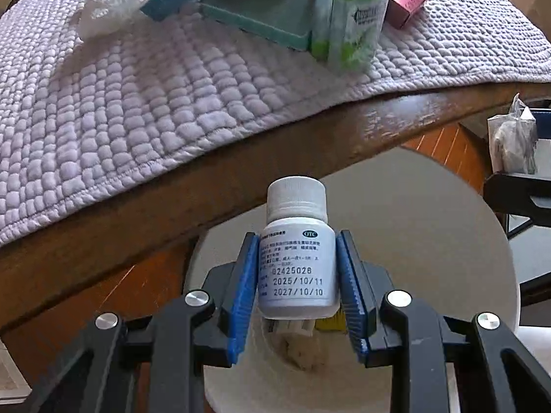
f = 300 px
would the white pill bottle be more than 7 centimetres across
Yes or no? no
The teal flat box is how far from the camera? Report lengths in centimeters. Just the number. 17.3
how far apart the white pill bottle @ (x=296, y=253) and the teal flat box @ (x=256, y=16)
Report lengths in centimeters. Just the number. 14.8
